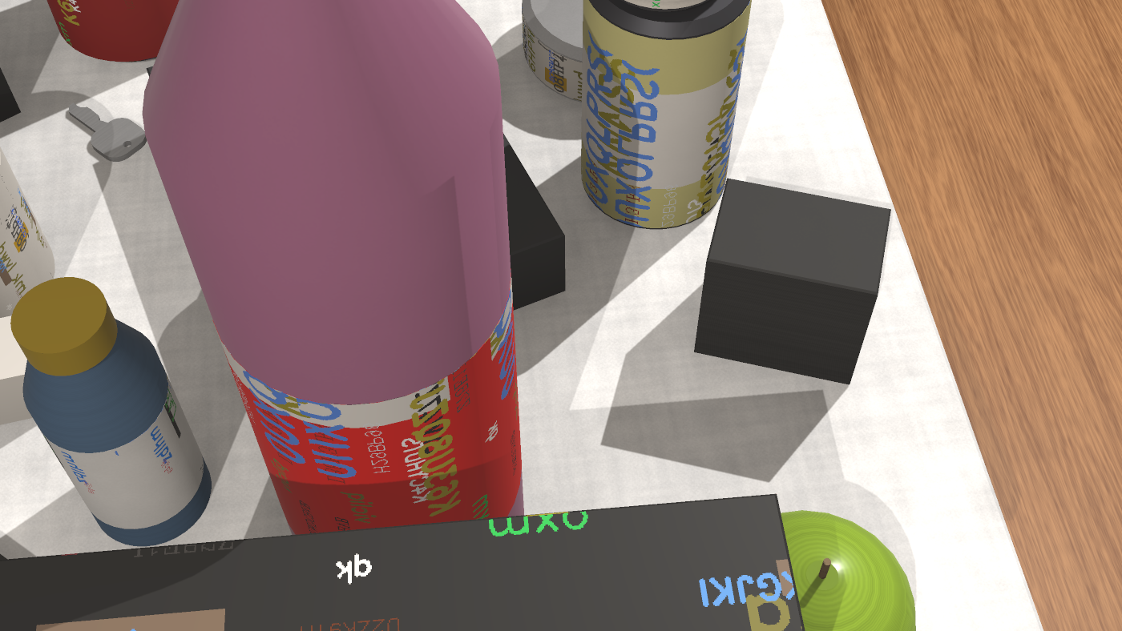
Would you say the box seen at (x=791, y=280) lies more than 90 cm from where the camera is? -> No
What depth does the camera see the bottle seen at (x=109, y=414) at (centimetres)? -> 45.2 cm
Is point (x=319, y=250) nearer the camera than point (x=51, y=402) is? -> Yes
